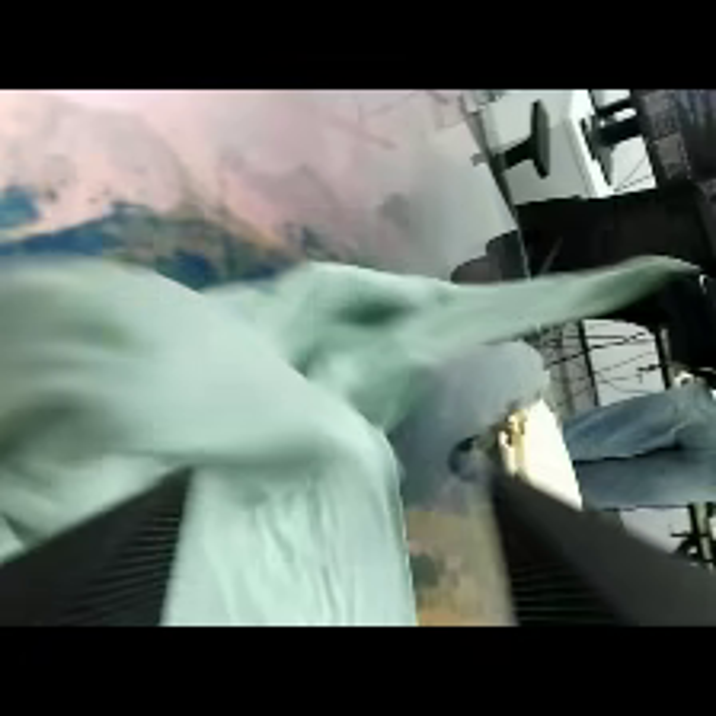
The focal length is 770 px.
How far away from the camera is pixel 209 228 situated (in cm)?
54.4

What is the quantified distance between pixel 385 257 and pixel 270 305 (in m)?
0.259

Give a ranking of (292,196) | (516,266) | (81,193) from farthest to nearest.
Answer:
(516,266) → (292,196) → (81,193)

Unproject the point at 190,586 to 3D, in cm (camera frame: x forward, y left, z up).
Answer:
(43.7, 8.2, -12.3)

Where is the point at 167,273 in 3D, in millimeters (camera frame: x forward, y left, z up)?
(494, 107, 63)

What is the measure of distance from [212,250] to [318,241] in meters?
0.149

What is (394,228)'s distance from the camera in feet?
2.650

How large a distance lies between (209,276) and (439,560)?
1.235 feet

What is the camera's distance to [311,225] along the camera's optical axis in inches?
26.13

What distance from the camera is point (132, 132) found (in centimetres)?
49.9

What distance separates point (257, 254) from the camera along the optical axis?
585mm

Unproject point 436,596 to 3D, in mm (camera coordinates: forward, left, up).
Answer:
(720, -96, -212)

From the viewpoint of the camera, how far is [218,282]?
0.538 metres

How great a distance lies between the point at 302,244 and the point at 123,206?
0.645ft

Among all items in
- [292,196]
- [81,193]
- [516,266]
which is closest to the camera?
[81,193]

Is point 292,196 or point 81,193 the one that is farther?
point 292,196

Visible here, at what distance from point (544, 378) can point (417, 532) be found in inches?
19.78

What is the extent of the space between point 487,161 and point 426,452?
21.51 inches

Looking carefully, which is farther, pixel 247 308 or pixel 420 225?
pixel 420 225

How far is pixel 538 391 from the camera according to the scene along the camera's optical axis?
42.73 inches

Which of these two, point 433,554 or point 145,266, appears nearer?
point 145,266

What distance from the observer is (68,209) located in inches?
17.33

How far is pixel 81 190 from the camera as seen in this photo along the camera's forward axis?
452mm
